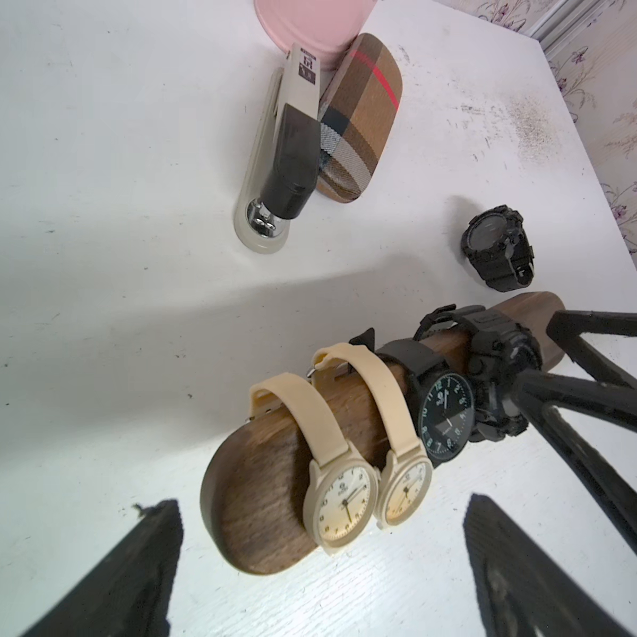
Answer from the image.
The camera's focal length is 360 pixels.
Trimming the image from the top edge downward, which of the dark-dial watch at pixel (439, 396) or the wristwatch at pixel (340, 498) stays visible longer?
the wristwatch

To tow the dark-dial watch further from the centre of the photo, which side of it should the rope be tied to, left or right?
right

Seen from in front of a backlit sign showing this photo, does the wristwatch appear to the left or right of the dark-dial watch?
left

